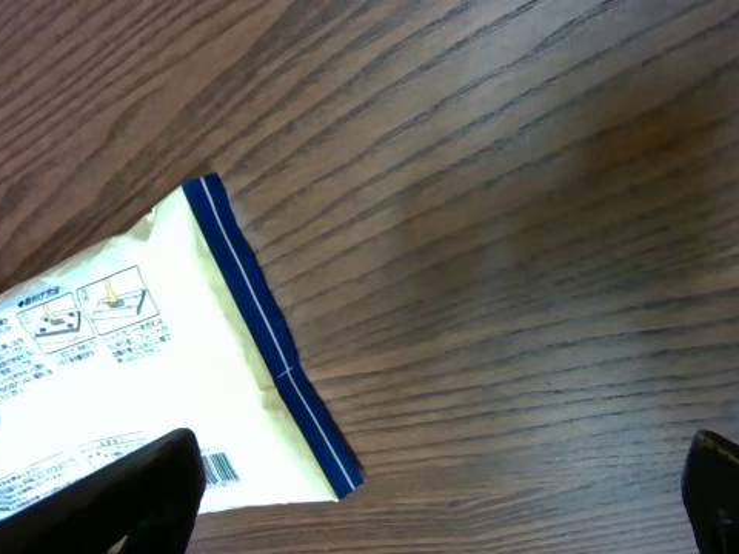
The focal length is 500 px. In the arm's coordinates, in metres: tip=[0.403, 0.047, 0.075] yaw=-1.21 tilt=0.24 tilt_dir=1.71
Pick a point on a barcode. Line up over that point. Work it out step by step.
Barcode: pixel (220, 474)
Going straight down, the gripper lands at: (498, 294)
Offset right in the image ≈ -0.104 m
Offset up in the image ≈ -0.081 m
Image right, in the arm's axes = (cos(yaw), sin(yaw)) = (cos(-1.21), sin(-1.21)) = (0.353, -0.936)
Image up, in the arm's axes = (-sin(yaw), cos(yaw)) = (0.936, 0.353)
Move = offset right × image right + offset up × image up = -0.104 × (0.353, -0.936) + (-0.081) × (0.936, 0.353) = (-0.113, 0.069) m
Goal = tip + move = (0.403, 0.047) + (-0.113, 0.069) = (0.290, 0.116) m
Length of the move = √((-0.113)² + 0.069²) = 0.132 m
Lined up before the move (within 0.02 m)? 0.132 ≥ 0.02, so no
